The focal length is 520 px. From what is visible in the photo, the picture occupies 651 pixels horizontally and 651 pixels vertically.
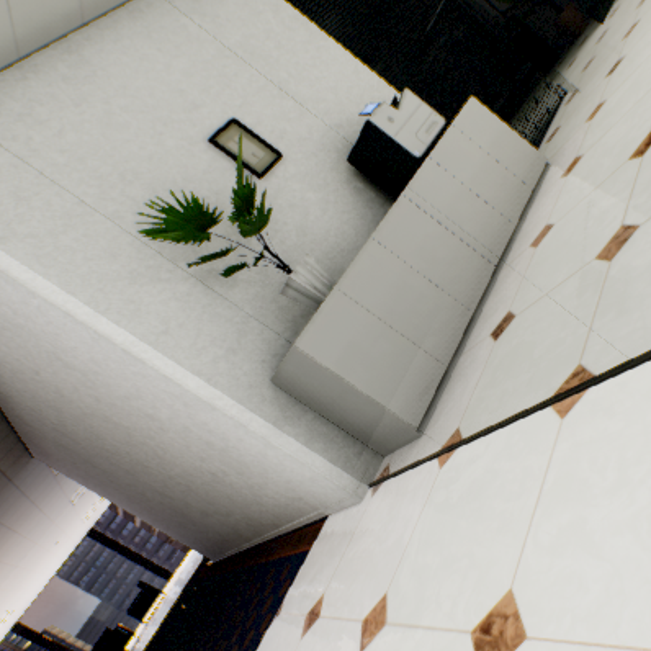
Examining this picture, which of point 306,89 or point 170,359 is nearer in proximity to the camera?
point 170,359

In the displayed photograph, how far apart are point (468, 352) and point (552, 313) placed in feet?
2.56

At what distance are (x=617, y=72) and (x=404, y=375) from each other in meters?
3.10

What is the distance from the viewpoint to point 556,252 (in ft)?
8.21

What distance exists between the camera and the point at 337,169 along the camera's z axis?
3.90 meters

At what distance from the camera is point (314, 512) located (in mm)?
3493

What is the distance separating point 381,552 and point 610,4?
8392mm

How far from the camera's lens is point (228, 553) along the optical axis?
6700mm

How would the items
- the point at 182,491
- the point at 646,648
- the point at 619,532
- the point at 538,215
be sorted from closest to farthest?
the point at 646,648 → the point at 619,532 → the point at 538,215 → the point at 182,491

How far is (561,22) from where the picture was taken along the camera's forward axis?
8322 millimetres

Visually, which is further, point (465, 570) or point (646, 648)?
point (465, 570)

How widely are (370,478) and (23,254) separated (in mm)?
2144

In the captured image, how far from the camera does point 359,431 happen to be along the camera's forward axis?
2.92 metres

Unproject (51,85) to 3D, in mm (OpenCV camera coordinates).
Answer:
(-1553, -1371, 3443)

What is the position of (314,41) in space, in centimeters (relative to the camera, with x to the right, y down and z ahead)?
(-4, -223, 442)

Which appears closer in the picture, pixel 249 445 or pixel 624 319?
pixel 624 319

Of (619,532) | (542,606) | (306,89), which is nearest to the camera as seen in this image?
(619,532)

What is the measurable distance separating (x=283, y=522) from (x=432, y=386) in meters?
2.06

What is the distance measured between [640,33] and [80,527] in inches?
667

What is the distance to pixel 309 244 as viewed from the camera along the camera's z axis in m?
3.53

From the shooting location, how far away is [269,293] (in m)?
3.27

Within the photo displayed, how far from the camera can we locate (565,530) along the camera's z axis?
3.73 ft

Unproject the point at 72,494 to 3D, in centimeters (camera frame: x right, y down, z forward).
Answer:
(-536, 372, 1194)
